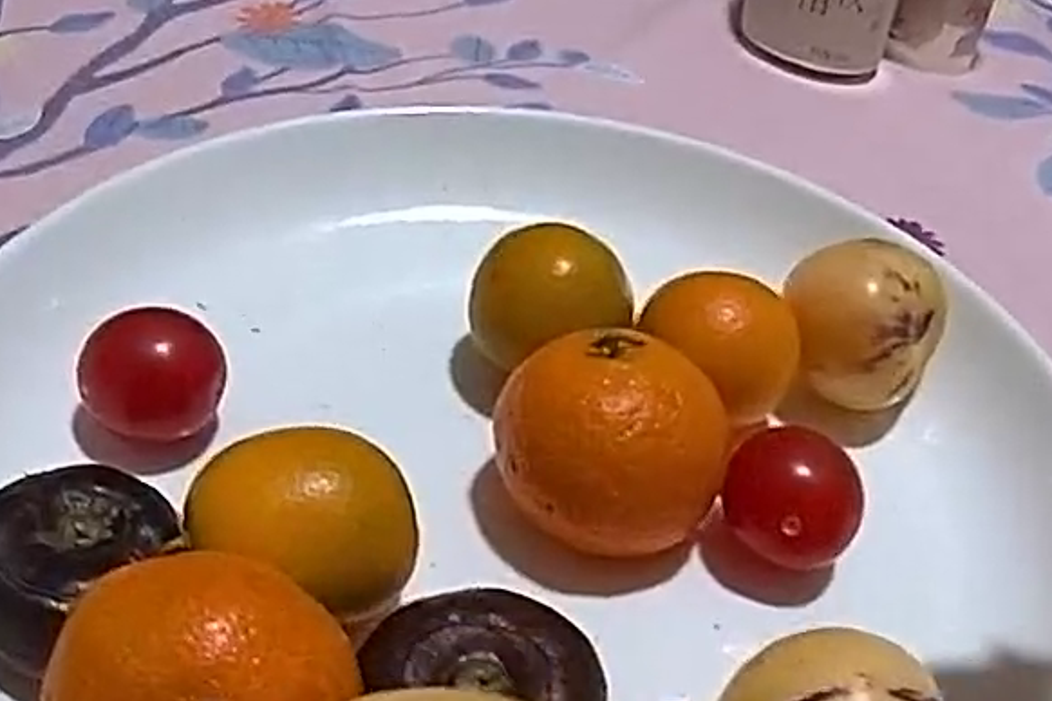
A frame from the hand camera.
Query: Width across the red cherry tomato seen at column 152, row 371, please.
(1) 68 mm (2) 327 mm (3) 148 mm (4) 31 mm
Result: 4
Query: Tell me which of the orange fruit seen at column 172, row 640 and the white oval plate is more distant from the lens.
(1) the white oval plate (2) the orange fruit
Result: 1
